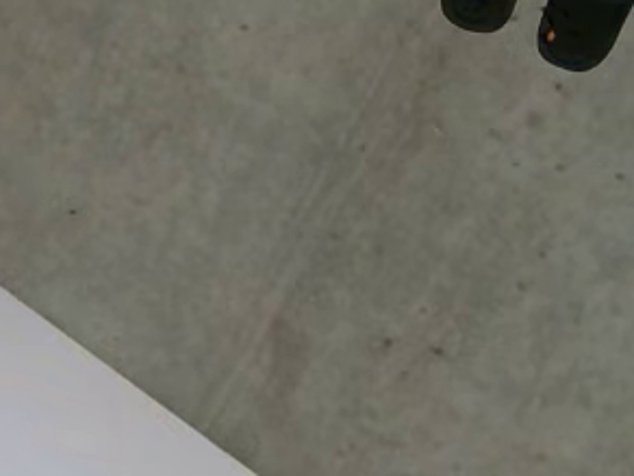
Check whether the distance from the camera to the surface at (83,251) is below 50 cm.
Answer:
No.
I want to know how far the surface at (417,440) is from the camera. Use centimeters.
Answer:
67 cm.
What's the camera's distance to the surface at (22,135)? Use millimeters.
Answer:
794 mm.
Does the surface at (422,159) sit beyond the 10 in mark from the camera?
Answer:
Yes.
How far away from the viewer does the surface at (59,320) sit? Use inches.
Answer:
30 in.
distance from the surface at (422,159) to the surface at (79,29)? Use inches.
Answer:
13 in.
